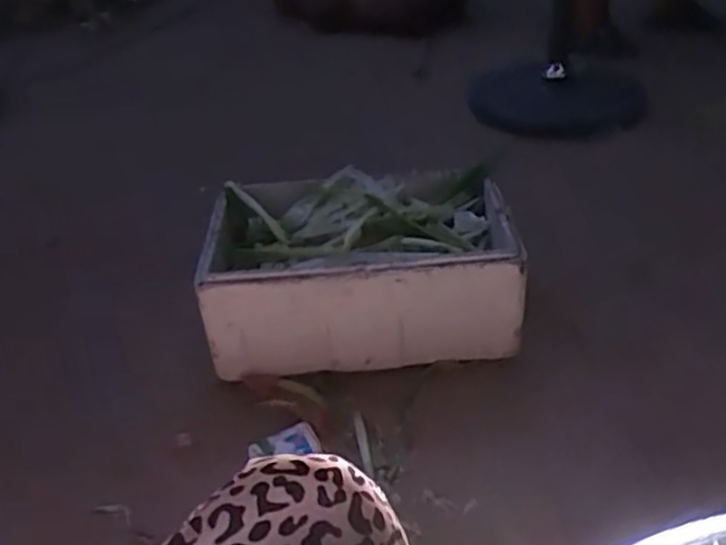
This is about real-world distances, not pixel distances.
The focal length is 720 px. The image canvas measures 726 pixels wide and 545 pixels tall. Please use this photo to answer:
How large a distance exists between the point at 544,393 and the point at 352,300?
0.304 meters

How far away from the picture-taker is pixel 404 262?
1.092 metres

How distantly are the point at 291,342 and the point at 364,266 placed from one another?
16.7cm

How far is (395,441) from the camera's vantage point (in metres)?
0.984

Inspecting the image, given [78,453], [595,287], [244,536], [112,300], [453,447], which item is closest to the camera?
[244,536]

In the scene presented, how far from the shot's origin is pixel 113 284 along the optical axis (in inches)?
71.15

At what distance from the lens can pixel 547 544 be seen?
0.833 meters

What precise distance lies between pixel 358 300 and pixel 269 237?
0.758 ft

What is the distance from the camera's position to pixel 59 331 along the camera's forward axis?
1.719 metres

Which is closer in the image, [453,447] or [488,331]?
[453,447]

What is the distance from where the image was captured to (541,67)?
105.45 inches

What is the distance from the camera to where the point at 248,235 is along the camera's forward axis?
1.266m

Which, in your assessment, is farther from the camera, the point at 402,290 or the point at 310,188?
the point at 310,188

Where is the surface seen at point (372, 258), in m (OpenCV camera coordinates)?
(0.014, -0.021, 1.093)

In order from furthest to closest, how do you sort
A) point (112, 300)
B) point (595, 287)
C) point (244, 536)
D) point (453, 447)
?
point (112, 300) > point (595, 287) > point (453, 447) > point (244, 536)

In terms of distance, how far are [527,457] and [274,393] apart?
14.94 inches

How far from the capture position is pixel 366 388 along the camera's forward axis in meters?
1.094

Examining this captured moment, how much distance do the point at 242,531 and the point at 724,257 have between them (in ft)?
4.333

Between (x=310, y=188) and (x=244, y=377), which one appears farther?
(x=310, y=188)

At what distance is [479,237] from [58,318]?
3.433ft

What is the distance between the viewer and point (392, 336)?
1.109m

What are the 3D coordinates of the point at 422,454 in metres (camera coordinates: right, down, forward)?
(0.079, 0.242, 0.952)

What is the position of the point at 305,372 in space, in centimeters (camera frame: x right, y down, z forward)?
(-9.1, 15.9, 113.9)
